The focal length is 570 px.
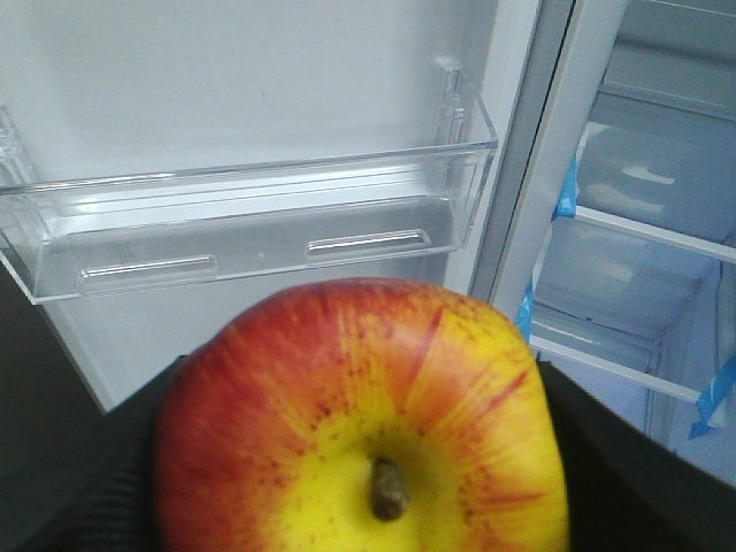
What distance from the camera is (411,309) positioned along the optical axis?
3.56 inches

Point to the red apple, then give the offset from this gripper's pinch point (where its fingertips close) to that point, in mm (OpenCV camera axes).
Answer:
[362,426], offset (-1, -6, -35)

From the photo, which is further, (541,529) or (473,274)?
(473,274)

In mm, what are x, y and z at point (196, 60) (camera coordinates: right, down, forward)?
(-103, -122, 348)

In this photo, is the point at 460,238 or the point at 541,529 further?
the point at 460,238

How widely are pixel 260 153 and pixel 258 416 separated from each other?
13.28 inches

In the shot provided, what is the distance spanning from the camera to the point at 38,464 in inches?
3.02

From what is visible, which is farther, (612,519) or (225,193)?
(225,193)

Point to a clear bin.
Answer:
(253, 230)

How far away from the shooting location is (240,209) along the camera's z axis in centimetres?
39.4

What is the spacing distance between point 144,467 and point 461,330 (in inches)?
2.04

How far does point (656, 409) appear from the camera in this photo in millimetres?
1099

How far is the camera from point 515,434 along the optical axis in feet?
0.28

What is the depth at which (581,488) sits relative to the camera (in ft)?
0.29

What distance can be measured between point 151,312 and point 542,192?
33.9 centimetres

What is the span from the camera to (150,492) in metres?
0.09

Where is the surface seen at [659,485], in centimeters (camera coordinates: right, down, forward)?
(3.8, 2.9, 7.5)

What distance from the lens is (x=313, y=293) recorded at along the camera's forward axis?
0.307ft

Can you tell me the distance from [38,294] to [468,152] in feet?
0.88
